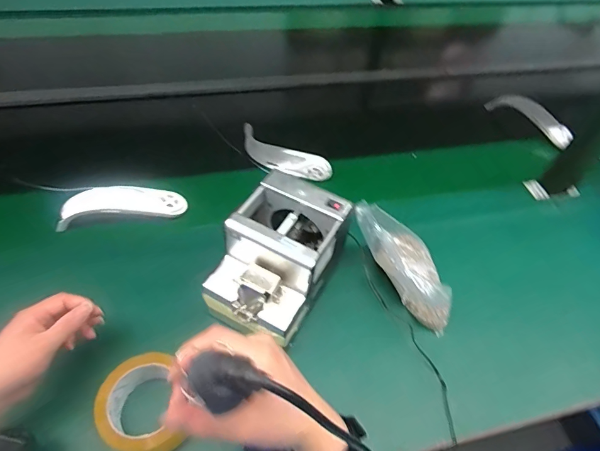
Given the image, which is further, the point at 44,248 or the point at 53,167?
the point at 53,167

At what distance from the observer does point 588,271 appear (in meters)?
0.667

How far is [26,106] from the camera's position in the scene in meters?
0.876

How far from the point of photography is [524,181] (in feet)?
2.574

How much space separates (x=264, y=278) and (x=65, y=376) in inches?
10.85

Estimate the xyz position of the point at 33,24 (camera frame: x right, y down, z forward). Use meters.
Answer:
(-0.775, -0.581, 1.142)

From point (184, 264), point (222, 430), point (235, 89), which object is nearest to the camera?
point (222, 430)

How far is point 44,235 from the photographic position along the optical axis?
632 millimetres

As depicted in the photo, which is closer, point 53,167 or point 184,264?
point 184,264

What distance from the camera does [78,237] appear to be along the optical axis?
63.4cm

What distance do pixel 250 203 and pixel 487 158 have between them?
0.561m

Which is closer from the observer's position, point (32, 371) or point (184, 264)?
point (32, 371)

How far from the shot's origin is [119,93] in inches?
35.58

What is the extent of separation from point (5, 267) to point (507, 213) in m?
0.851

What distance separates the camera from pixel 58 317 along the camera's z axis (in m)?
0.446

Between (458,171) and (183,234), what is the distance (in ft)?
1.777

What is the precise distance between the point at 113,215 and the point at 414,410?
537 millimetres

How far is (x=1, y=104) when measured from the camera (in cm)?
85.9

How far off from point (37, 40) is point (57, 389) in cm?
105.2

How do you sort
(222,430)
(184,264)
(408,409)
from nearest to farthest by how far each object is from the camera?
(222,430)
(408,409)
(184,264)

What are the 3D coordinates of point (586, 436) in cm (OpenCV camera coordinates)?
(81.3, 59.9, 111.7)

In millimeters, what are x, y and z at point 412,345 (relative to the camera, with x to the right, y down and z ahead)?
(160, 170, 558)

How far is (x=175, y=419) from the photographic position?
256 mm
